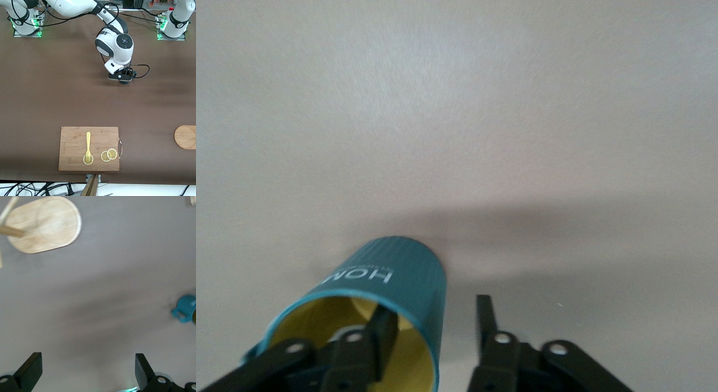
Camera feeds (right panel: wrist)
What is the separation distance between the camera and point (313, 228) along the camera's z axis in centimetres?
23.6

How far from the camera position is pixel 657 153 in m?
0.218

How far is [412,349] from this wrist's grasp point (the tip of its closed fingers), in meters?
0.053

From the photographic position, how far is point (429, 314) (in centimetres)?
15.7

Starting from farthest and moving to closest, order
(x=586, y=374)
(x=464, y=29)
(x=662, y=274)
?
(x=662, y=274)
(x=464, y=29)
(x=586, y=374)

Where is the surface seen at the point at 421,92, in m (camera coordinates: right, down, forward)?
(-0.026, -0.072, 0.218)

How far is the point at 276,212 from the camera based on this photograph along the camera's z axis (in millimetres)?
235

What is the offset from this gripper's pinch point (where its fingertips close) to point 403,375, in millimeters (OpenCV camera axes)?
(-21, 43, 17)

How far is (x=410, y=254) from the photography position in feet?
0.664

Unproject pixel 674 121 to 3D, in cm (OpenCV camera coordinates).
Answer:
(14.8, -5.1, 21.4)

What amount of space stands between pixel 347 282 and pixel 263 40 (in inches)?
7.23

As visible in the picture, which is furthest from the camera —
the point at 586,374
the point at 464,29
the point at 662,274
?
the point at 662,274

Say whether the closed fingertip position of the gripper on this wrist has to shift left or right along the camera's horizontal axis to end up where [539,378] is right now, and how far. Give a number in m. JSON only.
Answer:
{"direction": "right", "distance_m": 0.037}

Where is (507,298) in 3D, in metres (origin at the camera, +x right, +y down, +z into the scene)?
(0.036, 0.076, 0.238)

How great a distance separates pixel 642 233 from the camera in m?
0.227

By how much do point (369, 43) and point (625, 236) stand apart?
0.226 metres

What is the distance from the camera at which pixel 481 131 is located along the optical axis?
0.220m

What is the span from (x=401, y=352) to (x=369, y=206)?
0.334ft

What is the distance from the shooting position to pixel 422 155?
22.4 centimetres

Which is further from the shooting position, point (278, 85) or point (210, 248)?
point (210, 248)

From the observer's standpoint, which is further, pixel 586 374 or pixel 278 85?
pixel 278 85

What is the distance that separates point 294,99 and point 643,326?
12.07 inches

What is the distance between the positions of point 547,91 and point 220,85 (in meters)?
0.229

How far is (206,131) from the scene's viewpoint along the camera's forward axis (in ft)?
0.746

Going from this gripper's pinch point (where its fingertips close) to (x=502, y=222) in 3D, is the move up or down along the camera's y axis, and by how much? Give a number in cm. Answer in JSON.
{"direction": "up", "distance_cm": 4.1}

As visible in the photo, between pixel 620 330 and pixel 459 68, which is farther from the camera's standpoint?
pixel 620 330

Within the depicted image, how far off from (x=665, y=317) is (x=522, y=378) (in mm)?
191
